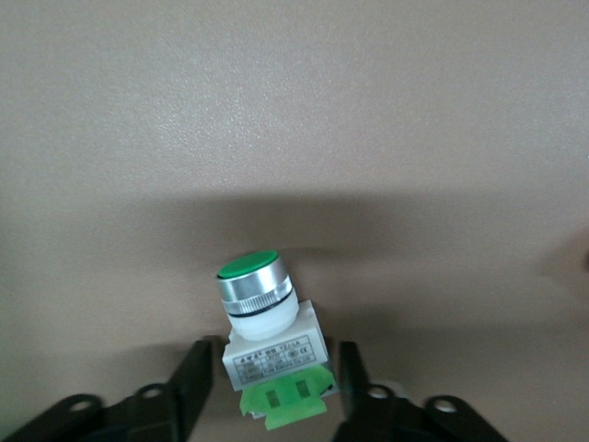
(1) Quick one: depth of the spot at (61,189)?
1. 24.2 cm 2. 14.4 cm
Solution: 2
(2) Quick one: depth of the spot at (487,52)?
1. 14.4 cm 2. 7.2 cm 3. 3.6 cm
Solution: 1
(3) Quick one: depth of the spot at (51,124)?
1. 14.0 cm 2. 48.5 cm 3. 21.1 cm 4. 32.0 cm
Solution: 1
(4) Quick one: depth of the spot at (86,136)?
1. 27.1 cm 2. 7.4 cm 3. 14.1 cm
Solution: 3
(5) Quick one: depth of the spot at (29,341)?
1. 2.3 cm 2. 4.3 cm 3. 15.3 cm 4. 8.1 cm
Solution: 3
